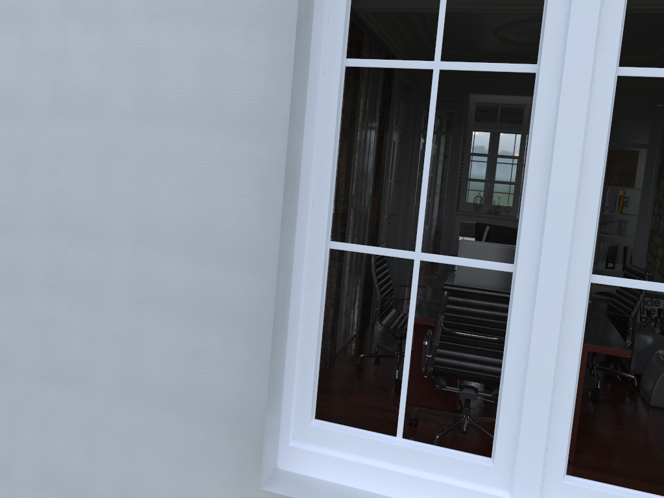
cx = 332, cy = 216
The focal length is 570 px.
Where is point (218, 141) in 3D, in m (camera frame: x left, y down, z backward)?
(0.39, -0.26, -1.95)

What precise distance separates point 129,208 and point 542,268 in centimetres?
141

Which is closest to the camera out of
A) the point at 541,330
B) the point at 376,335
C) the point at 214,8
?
the point at 541,330

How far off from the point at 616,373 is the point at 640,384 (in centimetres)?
23

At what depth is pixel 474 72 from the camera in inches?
271

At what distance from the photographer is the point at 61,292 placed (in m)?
2.18

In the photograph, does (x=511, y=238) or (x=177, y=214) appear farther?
(x=511, y=238)

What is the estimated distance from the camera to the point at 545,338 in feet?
5.08

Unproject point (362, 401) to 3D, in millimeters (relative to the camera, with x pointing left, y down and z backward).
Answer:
(-218, 1310, -4070)

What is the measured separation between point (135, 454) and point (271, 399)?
78cm

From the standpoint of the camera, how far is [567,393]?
1.55 m

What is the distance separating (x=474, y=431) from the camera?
12.3 ft

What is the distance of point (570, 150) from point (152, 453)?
5.78ft

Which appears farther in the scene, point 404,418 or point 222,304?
point 404,418

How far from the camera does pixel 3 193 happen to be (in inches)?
88.0

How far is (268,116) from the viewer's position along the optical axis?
1.89 metres

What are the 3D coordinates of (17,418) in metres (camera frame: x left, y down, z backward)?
(1.25, 0.80, -2.28)

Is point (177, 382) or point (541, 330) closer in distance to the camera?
point (541, 330)

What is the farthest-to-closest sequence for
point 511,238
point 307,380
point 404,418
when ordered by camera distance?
point 511,238 > point 404,418 > point 307,380

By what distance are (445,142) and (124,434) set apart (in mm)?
9408

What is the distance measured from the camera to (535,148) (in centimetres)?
154

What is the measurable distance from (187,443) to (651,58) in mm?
5747

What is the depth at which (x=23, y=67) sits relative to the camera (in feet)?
7.12
